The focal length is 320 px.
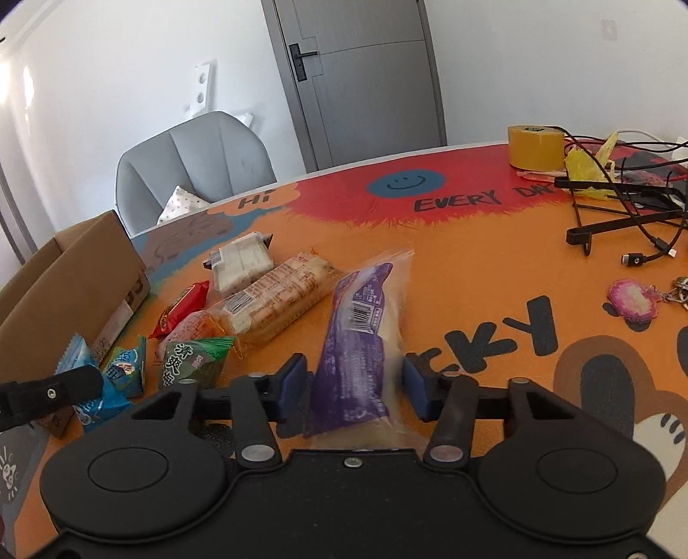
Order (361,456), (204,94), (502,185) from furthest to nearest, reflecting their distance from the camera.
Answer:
(204,94)
(502,185)
(361,456)

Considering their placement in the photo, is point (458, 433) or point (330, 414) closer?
point (458, 433)

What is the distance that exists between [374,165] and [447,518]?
0.46m

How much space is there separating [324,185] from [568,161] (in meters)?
0.31

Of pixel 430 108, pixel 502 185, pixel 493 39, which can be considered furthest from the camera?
pixel 430 108

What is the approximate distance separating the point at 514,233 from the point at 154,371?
0.31 metres

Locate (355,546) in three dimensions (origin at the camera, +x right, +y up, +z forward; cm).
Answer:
(0.0, -3.8, 3.5)

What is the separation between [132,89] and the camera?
1342mm

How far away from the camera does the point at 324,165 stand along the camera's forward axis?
71.59 inches

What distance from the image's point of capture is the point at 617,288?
0.550ft

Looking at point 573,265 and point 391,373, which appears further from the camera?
point 573,265

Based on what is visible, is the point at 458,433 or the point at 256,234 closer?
the point at 458,433

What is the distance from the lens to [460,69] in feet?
3.96

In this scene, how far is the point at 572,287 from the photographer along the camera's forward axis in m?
0.18

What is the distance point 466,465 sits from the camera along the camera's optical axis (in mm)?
52

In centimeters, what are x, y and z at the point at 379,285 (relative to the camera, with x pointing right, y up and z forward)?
(1.2, -0.1, 14.8)

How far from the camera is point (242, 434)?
0.206 feet

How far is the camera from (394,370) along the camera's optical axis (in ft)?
0.41

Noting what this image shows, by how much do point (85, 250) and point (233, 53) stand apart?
5.725 ft

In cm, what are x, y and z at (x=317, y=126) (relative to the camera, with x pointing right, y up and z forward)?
(-20.5, 90.1, 167.6)

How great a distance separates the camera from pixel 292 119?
1634mm

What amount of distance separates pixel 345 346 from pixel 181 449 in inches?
3.25

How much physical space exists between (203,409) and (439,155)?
1.499 ft
